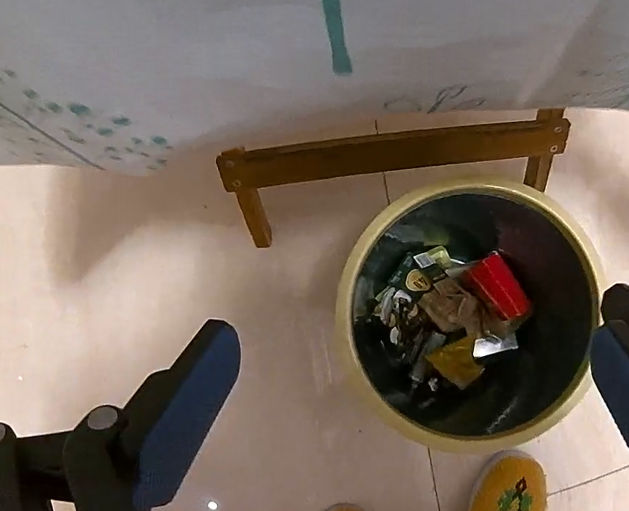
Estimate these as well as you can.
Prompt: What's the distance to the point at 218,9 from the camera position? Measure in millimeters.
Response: roughly 85 mm

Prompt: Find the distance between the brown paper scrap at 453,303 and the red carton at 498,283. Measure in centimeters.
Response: roughly 5.9 cm

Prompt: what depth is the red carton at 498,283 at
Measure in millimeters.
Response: roughly 486 mm

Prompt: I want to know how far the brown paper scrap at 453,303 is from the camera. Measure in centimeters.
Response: roughly 51.3 cm

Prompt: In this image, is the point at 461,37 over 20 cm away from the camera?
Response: no

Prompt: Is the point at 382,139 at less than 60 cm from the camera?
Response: yes

